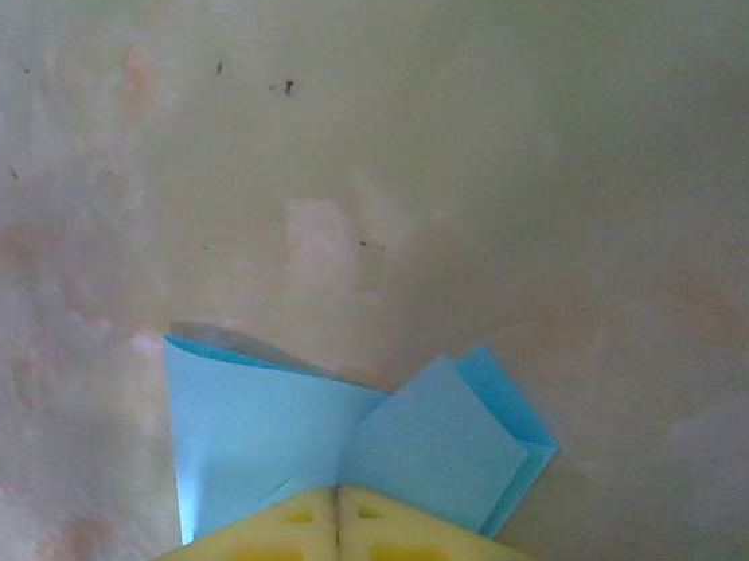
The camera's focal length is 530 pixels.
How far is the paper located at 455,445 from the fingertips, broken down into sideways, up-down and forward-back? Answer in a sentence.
Move 17 mm right, 22 mm up and 9 mm back.

